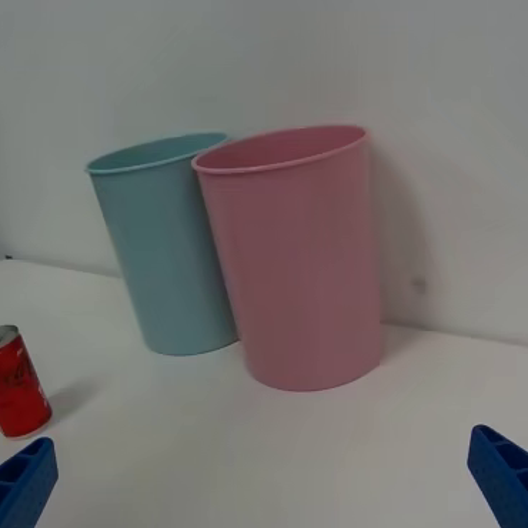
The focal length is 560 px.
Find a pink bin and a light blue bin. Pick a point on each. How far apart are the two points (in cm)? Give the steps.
Pink bin: at (297, 257), depth ≈ 48.0 cm
Light blue bin: at (166, 243), depth ≈ 58.5 cm
Gap in the image plane ≈ 13.1 cm
Depth gap = 58.5 - 48.0 = 10.5 cm
Distance = √(gap in the image plane² + depth gap²) = √(13.1² + 10.5²) = 16.8 cm
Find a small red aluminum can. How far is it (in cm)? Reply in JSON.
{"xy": [6, 383], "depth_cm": 53.6}
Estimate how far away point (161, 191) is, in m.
0.559
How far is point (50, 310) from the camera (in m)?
0.841
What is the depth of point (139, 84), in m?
0.707
